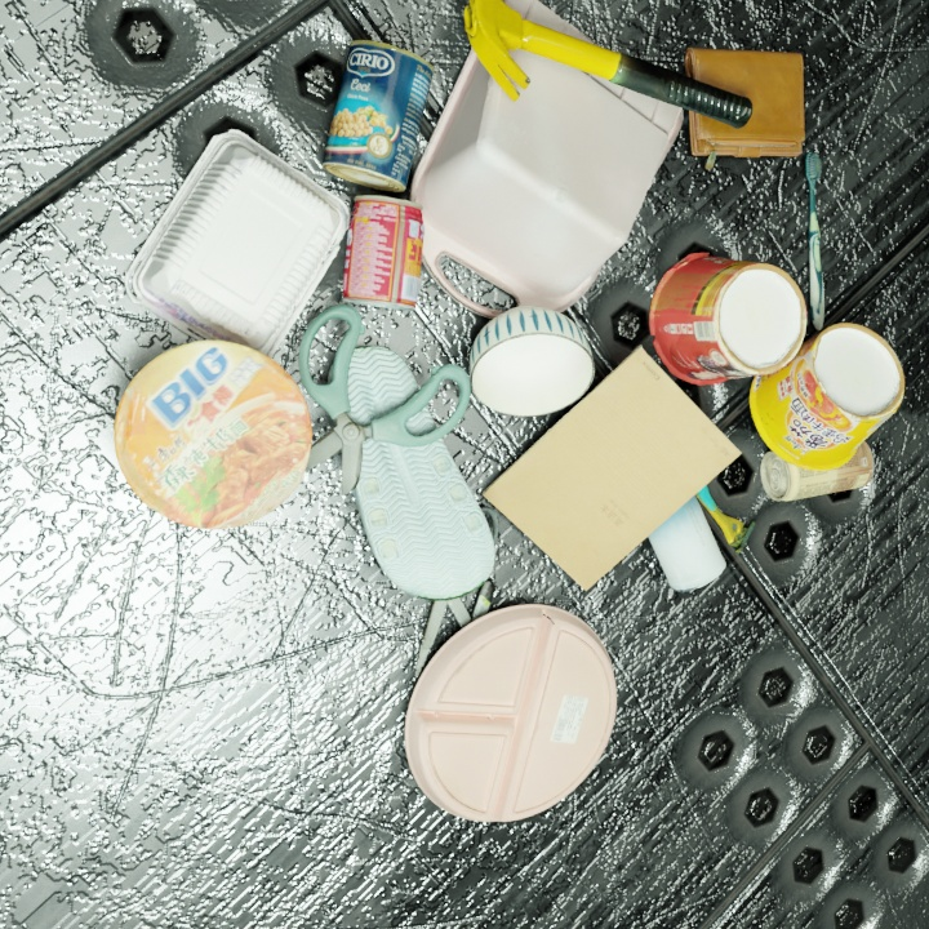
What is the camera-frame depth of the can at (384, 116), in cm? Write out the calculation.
Edges: (393, 46), (359, 185)
Physical size across the line of sight ≈ 12.5 cm
Size in pixels = √((393 − 359)² + (185 − 46)²) = 143 px
Focal length ≈ 1180 px
Depth = focal length × physical size ÷ size in pixels = 1180 × 12.5 ÷ 143 = 103.1 cm
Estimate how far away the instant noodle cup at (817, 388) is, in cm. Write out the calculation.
Edges: (766, 446), (895, 351)
Physical size across the line of sight ≈ 16.6 cm
Size in pixels = √((895 − 766)² + (446 − 351)²) = 160 px
Depth = focal length × physical size ÷ size in pixels = 1180 × 16.6 ÷ 160 = 122.4 cm
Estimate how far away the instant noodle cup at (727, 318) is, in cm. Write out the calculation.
Edges: (648, 318), (808, 318)
Physical size across the line of sight ≈ 16.1 cm
Size in pixels = 808 − 648 = 160 px
Depth = focal length × physical size ÷ size in pixels = 1180 × 16.1 ÷ 160 = 118.7 cm
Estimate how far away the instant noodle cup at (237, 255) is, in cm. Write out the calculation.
Edges: (293, 167), (188, 331)
Physical size across the line of sight ≈ 16.5 cm
Size in pixels = √((293 − 188)² + (331 − 167)²) = 195 px
Depth = focal length × physical size ÷ size in pixels = 1180 × 16.5 ÷ 195 = 99.8 cm
